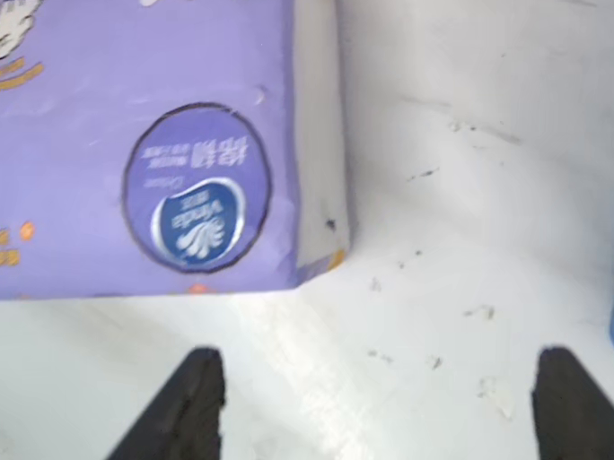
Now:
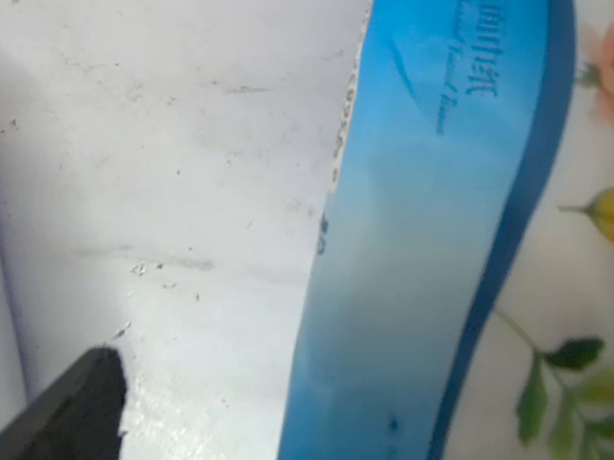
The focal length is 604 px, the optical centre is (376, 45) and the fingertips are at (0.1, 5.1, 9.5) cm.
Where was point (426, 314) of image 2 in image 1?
out of view
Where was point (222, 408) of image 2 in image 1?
[507, 260]
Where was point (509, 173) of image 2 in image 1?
out of view
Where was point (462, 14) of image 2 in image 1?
out of view
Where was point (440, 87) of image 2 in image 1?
out of view
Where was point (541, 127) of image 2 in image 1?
out of view
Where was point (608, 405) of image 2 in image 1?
out of view
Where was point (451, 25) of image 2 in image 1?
out of view
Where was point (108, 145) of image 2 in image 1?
[444, 16]
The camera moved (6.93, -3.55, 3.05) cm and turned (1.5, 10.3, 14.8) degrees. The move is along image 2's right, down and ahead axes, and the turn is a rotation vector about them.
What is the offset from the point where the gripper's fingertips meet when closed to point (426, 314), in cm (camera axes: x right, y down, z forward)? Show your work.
Match in image 1: out of view, so can't triangulate
Estimated depth ≈ 9.0 cm
Right of the camera ≈ 0.8 cm
Down from the camera ≈ 3.7 cm
Offset = (right, down, depth) - fingertips = (0.8, 3.7, 9.0) - (0.1, 5.1, 9.5) = (0.7, -1.4, -0.5) cm
Between the fingers? maybe
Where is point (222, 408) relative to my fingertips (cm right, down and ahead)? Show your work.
Match in image 1: (507, 260)
Lens distortion: small
With the camera's turn undone = (507, 260) rotated by (-1.5, -10.3, -14.8) degrees = (449, 245)
Parallax in x = 449 - 222 = 227 px
Pixels from centre = 449 - 376 = 73 px
Depth = (focal length · move right - pixels from centre · move ahead) / parallax = (604 · 6.93 - 73 · 3.05) / 227 = (4185.72 - 222.65) / 227 = 3963.07 / 227 = 17.5 cm
Right of the camera ≈ -4.5 cm
Down from the camera ≈ 9.8 cm
Offset = (right, down, depth) - fingertips = (-4.5, 9.8, 17.5) - (0.1, 5.1, 9.5) = (-4.6, 4.7, 8.0) cm
Between the fingers? no
